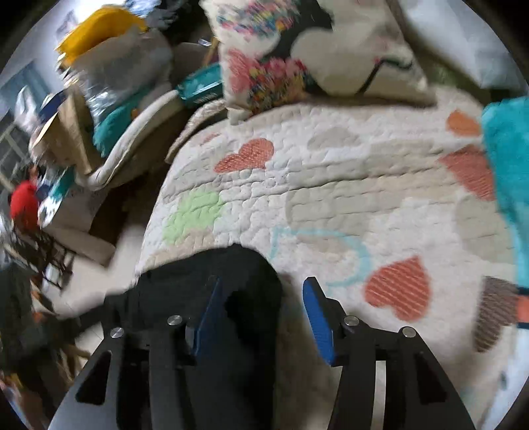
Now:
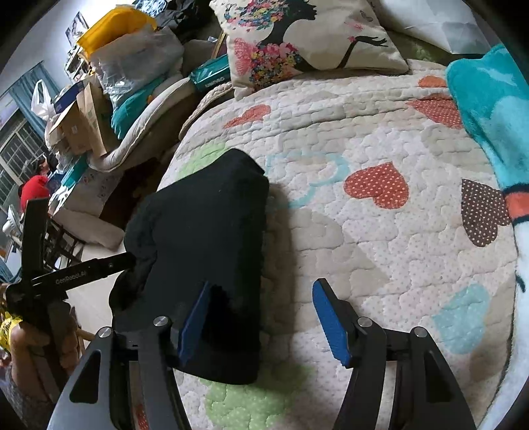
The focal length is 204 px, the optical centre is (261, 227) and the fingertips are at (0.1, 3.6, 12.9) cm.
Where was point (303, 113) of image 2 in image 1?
[317, 166]
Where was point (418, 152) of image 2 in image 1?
[448, 240]
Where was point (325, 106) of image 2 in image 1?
[344, 158]
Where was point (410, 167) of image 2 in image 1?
[437, 262]
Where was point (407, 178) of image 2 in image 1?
[431, 280]
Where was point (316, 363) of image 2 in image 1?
out of view
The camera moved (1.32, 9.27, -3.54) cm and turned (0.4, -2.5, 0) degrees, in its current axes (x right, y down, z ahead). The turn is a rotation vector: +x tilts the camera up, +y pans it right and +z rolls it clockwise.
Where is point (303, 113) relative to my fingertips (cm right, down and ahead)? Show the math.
Match in image 1: (317, 166)
Lens distortion: too large to triangulate
Depth ≈ 25.3 cm
Right of the camera ≈ 6.0 cm
Down from the camera ≈ -16.1 cm
From the fingertips = (right, down, depth) − fingertips = (6.0, -16.1, 25.3) − (0.1, 3.6, 12.9) = (5.9, -19.7, 12.4) cm
Between the fingers? no
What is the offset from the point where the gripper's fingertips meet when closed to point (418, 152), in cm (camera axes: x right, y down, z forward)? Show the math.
Match in image 1: (448, 240)
Lens distortion: too large to triangulate
Depth ≈ 15.7 cm
Right of the camera ≈ 16.7 cm
Down from the camera ≈ -7.9 cm
From the fingertips = (right, down, depth) − fingertips = (16.7, -7.9, 15.7) − (0.1, 3.6, 12.9) = (16.6, -11.5, 2.8) cm
Between the fingers? no
